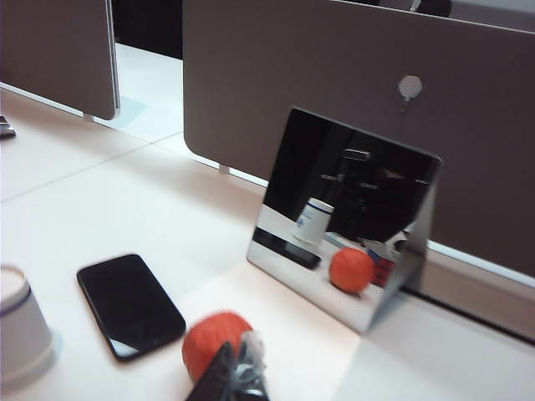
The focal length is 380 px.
Is the black phone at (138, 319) or the orange ball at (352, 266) wider in reality?
the black phone
For moving the black phone to the cup, state the direction in the image: up or down.
up
For the cup, the stationary target, which direction must the black phone be moved horizontally in the image?
right
In the wrist camera image, does the orange ball need to be moved right or left to be at the black phone?
left
Is the cup wider than what fits between fingers that open to 8 centimetres? True or false?
false
